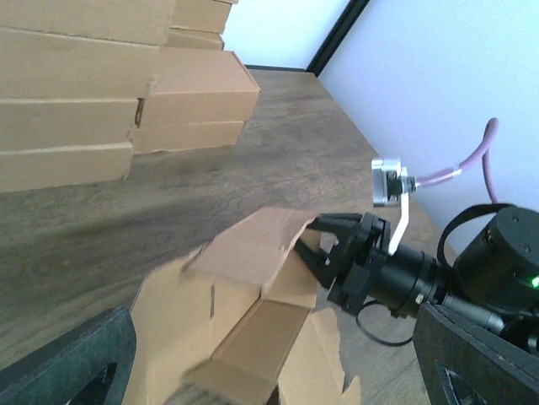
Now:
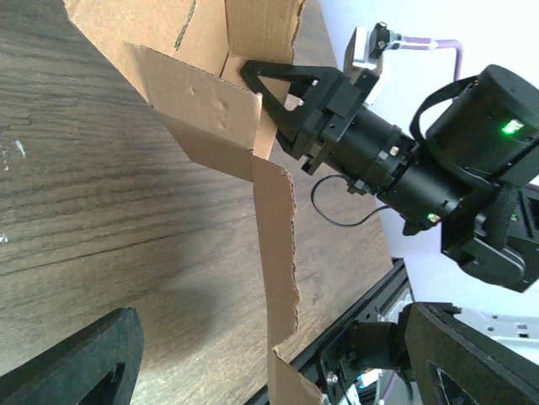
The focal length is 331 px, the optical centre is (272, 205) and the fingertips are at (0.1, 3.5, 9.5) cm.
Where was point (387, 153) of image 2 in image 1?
[423, 281]
